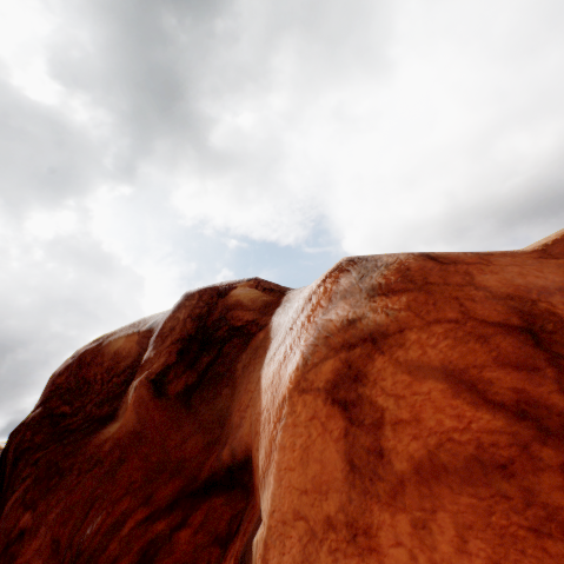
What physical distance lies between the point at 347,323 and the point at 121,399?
7.09 m

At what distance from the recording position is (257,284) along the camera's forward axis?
856cm

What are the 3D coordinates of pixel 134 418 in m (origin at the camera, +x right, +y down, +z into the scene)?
(-2.76, 2.56, 6.88)

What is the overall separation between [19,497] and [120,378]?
3.25 m

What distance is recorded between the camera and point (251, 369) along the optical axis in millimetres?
6177

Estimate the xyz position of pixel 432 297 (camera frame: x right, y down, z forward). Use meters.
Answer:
(1.55, 0.17, 4.02)

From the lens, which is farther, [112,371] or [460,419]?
[112,371]

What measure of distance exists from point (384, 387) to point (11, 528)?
8734 mm

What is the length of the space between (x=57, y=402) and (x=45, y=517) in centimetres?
505

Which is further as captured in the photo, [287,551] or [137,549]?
[137,549]

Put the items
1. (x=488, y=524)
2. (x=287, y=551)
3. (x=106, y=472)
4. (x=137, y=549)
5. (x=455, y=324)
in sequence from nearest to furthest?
(x=488, y=524) → (x=287, y=551) → (x=455, y=324) → (x=137, y=549) → (x=106, y=472)

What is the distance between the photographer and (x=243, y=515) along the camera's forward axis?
460cm

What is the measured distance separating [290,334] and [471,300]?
2.26 metres

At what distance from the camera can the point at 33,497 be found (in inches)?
300

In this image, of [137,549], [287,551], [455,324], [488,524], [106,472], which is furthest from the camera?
[106,472]

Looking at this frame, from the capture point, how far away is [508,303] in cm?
385

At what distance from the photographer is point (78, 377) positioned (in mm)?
11500

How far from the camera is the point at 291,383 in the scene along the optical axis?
13.2 feet

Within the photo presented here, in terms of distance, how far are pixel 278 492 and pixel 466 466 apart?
1.66 m

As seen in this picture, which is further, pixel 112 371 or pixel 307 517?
pixel 112 371

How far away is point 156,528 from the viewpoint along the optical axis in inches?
196

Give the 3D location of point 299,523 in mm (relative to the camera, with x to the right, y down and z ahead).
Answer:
(135, 2025, 3196)

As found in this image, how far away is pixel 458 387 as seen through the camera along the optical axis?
3.05 meters
